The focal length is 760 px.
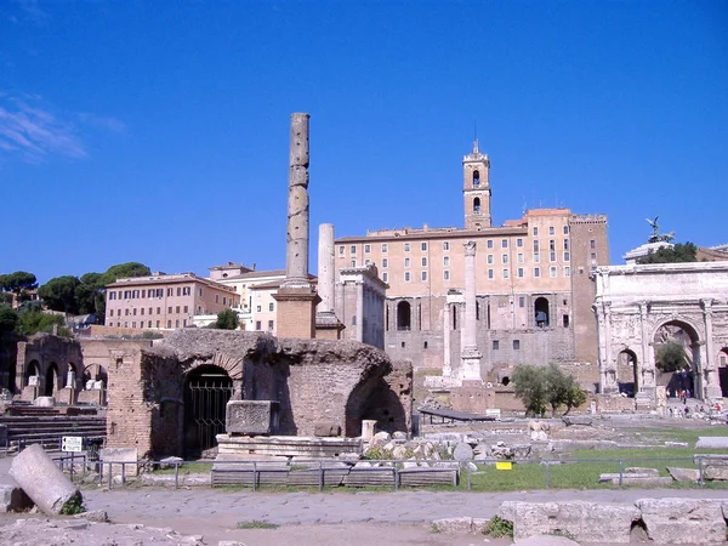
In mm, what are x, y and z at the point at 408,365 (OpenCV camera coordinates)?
(1092, 2288, 18719)

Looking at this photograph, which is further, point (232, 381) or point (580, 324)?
point (580, 324)

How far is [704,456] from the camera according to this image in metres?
12.3

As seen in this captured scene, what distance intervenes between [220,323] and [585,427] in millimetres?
49623

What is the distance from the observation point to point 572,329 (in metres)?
74.5

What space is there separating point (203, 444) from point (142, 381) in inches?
107

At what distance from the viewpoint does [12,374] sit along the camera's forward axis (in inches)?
1836

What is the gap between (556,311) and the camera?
76000 millimetres

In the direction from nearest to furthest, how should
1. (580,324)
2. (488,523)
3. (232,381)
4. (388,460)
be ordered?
1. (488,523)
2. (388,460)
3. (232,381)
4. (580,324)

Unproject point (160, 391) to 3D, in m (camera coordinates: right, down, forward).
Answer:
(-3.78, 2.20, 14.11)

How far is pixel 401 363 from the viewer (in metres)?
18.6

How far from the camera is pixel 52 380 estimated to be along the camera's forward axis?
48156 mm

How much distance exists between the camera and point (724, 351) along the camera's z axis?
52906 mm

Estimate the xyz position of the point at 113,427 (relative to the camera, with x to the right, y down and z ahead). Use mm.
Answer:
(-4465, 2757, 13531)

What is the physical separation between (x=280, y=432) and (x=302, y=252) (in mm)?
5638

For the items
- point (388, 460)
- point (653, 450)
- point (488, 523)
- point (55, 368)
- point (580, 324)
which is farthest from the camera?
point (580, 324)

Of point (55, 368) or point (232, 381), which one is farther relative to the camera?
point (55, 368)

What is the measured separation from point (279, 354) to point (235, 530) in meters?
7.71

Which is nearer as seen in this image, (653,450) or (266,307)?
(653,450)

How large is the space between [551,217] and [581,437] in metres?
54.8

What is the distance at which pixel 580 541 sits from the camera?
807cm

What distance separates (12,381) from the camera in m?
45.8

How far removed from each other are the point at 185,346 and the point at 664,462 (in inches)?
411
